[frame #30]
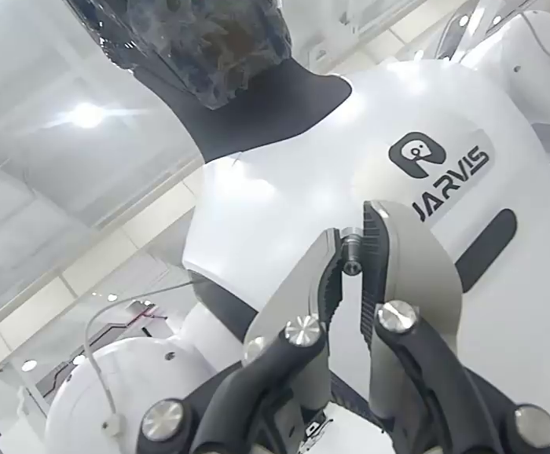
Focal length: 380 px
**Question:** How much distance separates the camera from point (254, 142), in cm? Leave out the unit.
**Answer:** 30.3

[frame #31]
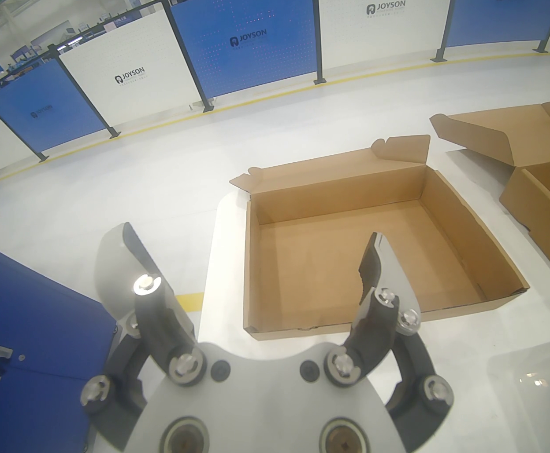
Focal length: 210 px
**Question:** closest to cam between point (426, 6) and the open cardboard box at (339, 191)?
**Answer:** open cardboard box at (339, 191)

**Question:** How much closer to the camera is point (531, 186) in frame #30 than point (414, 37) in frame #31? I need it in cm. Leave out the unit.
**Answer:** 209.8

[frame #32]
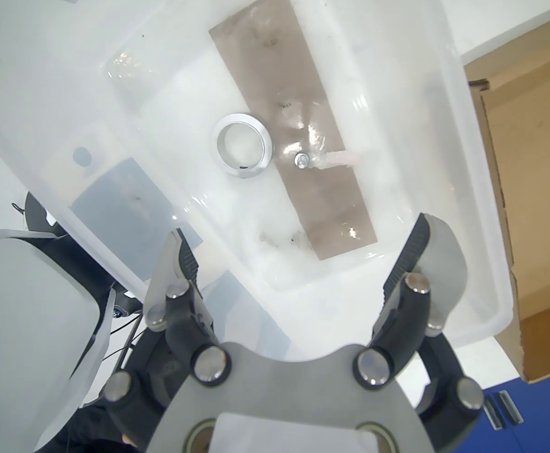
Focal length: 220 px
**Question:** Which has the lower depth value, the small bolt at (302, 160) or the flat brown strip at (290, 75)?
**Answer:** flat brown strip

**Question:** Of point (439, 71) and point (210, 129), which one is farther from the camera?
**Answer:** point (210, 129)

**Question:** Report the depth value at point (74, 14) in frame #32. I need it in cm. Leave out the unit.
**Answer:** 14.5

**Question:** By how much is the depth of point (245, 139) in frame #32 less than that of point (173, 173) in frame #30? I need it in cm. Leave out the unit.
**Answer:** 456.6

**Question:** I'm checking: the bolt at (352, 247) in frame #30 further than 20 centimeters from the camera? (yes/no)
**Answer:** No.

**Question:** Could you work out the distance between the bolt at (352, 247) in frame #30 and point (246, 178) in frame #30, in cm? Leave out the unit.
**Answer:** 17.7

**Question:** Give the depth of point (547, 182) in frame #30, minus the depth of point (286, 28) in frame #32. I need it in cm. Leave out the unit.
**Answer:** 10.3

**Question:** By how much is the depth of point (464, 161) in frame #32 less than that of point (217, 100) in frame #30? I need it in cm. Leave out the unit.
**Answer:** 22.7

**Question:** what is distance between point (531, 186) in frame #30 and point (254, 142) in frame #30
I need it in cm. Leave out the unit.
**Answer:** 20.8

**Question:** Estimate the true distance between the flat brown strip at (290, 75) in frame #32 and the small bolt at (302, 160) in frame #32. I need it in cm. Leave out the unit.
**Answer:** 6.4

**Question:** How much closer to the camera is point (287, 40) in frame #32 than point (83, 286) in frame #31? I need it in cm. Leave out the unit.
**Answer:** 116.1

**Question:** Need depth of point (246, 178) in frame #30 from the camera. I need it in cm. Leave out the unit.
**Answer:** 28.6

